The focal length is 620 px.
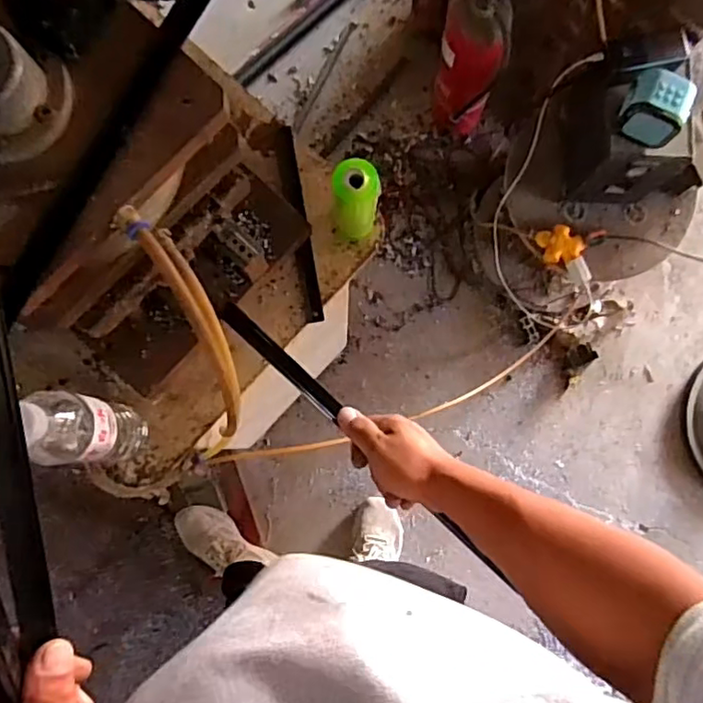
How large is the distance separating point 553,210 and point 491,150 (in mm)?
413

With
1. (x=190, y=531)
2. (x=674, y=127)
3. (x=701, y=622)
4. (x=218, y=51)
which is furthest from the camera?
(x=218, y=51)

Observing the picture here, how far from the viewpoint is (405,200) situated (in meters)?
1.608

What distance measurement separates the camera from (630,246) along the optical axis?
1245 millimetres

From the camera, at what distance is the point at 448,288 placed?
157.4 cm

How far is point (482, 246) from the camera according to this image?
156.9 cm

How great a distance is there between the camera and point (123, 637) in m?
1.432

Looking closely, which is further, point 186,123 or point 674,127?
point 674,127

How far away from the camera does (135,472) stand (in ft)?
2.215

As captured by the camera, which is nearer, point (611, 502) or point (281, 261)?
point (281, 261)

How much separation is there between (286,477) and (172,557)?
33.3 centimetres

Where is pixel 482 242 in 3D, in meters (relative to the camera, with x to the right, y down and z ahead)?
(0.332, -0.272, 1.568)

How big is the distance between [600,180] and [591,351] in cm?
49.6

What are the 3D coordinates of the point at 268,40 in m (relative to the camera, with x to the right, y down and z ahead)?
(-0.215, -0.815, 1.693)

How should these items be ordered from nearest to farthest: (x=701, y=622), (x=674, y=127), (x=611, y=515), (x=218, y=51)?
(x=701, y=622) → (x=674, y=127) → (x=611, y=515) → (x=218, y=51)

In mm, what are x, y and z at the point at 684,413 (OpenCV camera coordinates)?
(845, 157, 1527)

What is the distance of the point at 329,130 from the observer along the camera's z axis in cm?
165.3

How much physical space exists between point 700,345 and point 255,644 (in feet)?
5.161

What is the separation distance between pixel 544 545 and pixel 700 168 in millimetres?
1010

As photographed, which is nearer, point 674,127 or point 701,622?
point 701,622

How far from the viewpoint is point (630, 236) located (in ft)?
4.073

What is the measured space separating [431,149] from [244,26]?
59.6 cm

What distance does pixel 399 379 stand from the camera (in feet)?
5.044
